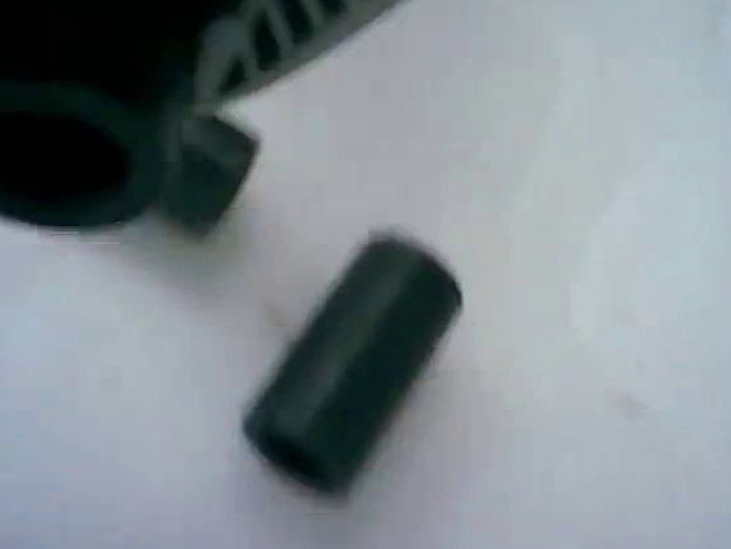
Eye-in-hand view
Along the viewing direction, how far away is pixel (452, 381), in cm? The depth is 23.7 cm.
Along the viewing direction, how far away is pixel (566, 318), in cm? The depth is 22.7 cm.
Along the viewing direction, how far away is pixel (408, 446), in cm? The depth is 24.7 cm.
Along the viewing direction, how far away is pixel (416, 407), in cm? The depth is 24.1 cm.
Can you measure pixel (416, 407) to pixel (408, 446), in cm? Around 1.9 cm, point to point.
Tell me the distance between pixel (452, 381) and pixel (566, 318). Answer in cm. Close to 5.1 cm.
